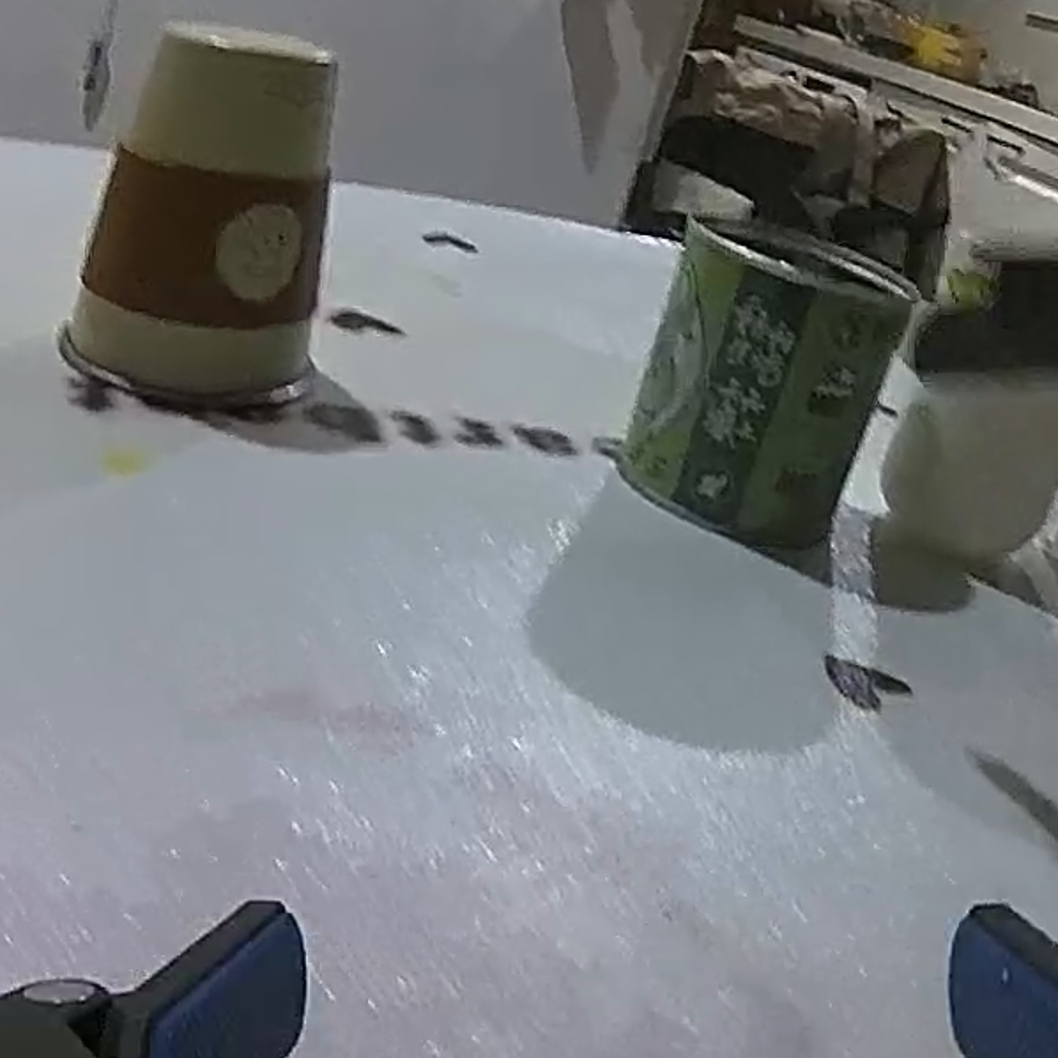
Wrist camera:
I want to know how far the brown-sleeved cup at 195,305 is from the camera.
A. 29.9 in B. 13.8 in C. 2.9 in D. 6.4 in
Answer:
B
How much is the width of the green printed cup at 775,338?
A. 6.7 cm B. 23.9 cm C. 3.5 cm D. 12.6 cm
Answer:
A
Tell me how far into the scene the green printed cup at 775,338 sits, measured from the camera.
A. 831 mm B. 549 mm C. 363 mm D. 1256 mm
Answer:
C
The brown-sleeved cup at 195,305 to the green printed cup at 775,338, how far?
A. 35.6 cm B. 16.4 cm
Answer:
B
